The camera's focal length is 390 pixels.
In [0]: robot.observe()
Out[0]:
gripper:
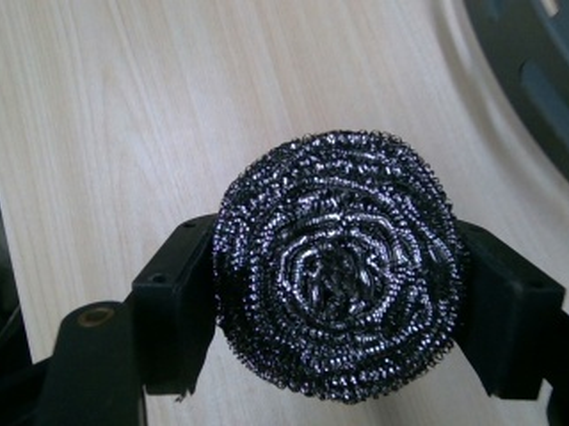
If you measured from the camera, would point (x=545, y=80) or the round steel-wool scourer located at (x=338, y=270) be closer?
the round steel-wool scourer located at (x=338, y=270)
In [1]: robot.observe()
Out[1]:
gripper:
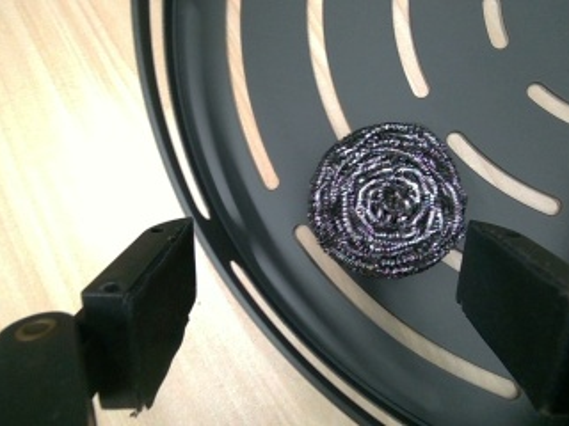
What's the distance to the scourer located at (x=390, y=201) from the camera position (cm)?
around 13.6 centimetres
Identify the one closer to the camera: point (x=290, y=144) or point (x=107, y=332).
point (x=107, y=332)
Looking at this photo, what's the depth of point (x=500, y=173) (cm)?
around 16.8 centimetres
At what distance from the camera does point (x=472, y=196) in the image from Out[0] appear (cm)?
around 15.6 centimetres
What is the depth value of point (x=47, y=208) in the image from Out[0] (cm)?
around 18.4 centimetres
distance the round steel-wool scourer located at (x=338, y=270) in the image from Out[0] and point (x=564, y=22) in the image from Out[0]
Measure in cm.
around 16.7 centimetres
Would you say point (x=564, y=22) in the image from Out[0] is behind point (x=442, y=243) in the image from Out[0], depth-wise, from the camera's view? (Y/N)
Y
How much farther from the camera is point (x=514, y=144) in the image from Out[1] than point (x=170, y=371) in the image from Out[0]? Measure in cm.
10.1 centimetres
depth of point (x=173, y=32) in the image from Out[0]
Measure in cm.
around 18.5 centimetres
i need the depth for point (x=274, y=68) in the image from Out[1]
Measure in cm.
around 18.5 centimetres
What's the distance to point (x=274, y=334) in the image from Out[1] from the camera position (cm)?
around 17.5 centimetres
